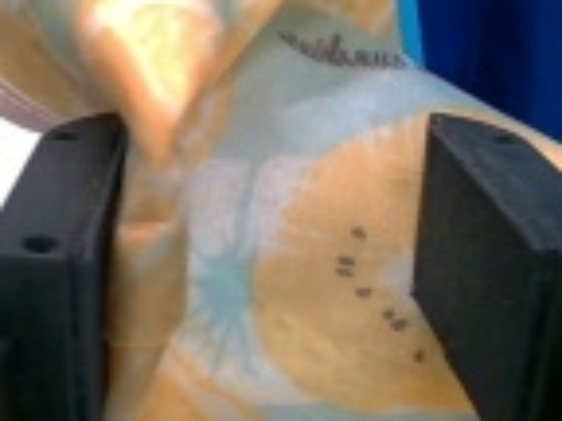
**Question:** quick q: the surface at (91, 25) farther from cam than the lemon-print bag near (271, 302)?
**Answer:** no

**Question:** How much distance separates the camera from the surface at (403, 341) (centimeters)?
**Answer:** 11.2 centimeters

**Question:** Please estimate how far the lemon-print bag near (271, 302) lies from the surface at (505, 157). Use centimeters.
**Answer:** 3.6 centimeters

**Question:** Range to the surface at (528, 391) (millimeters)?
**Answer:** 85 millimeters

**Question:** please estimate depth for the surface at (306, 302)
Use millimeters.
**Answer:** 114 millimeters

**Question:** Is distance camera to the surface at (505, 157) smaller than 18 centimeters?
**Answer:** yes

